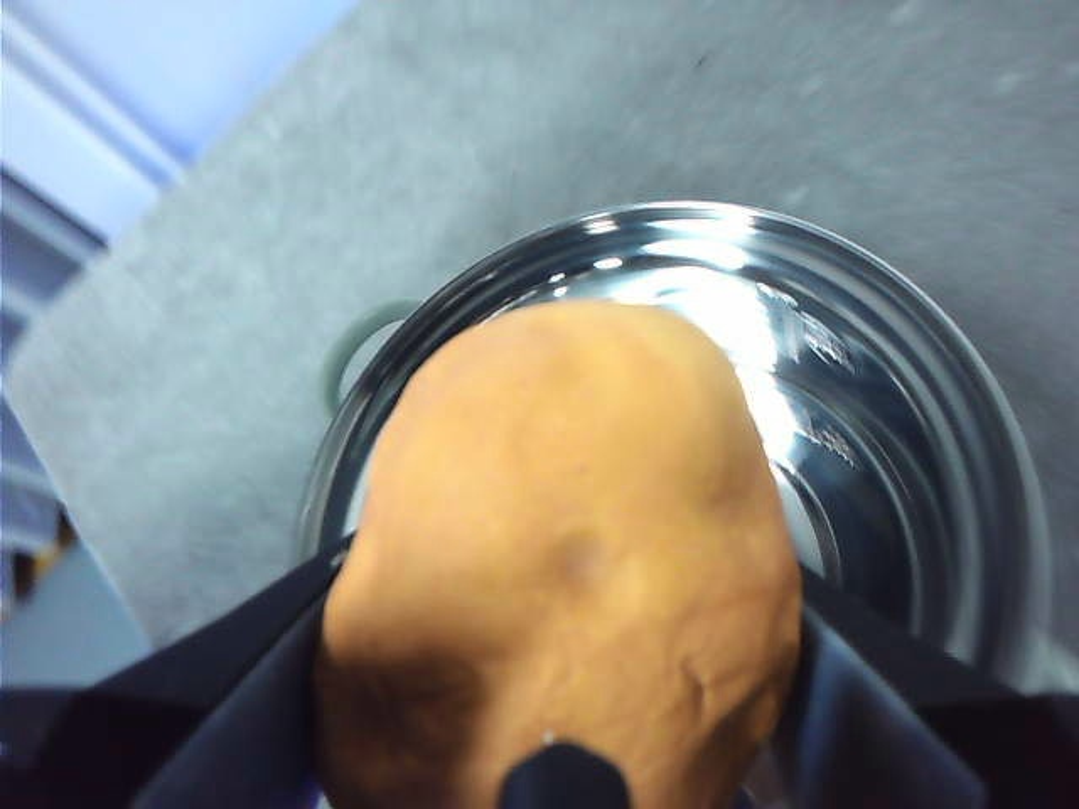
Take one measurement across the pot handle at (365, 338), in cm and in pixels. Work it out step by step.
Real span: about 7.5 cm
Opposite edges: (324, 391), (395, 301)
Apparent span = sqrt((395 - 324)^2 + (391 - 301)^2) = 115 px
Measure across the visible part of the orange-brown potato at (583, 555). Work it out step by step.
Real span: about 5.5 cm
Opposite edges: (349, 555), (793, 555)
Apparent span = 793 - 349 = 444 px
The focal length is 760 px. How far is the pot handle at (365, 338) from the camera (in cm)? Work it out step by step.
Distance from the camera = focal length * real span / apparent span = 760 * 7.5 / 115 = 49.6 cm
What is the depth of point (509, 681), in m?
0.08
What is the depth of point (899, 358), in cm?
24.0
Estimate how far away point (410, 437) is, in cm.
9.1
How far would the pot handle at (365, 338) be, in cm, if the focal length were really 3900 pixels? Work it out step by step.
Distance from the camera = focal length * real span / apparent span = 3900 * 7.5 / 115 = 254.3 cm
